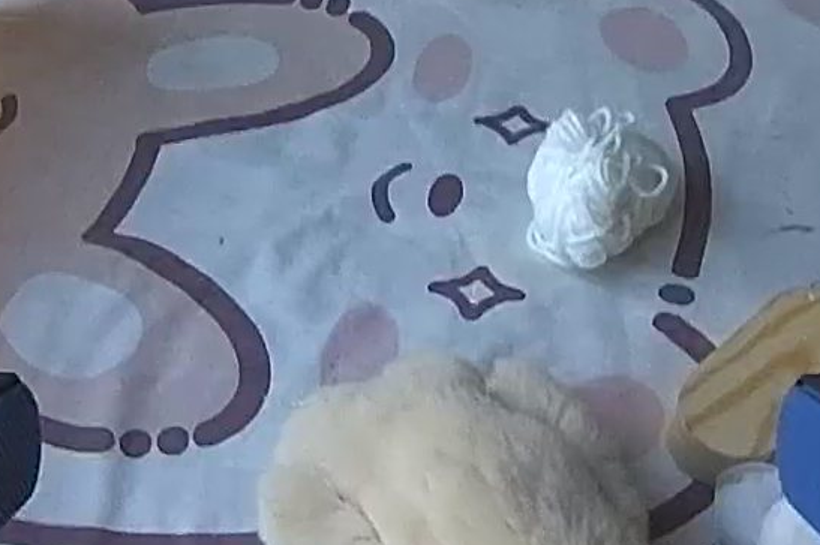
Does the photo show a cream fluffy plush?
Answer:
yep
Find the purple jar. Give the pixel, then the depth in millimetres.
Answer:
purple jar not found
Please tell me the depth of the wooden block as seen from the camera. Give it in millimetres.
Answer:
394 mm
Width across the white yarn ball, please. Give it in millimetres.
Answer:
62 mm
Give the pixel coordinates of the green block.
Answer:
not found
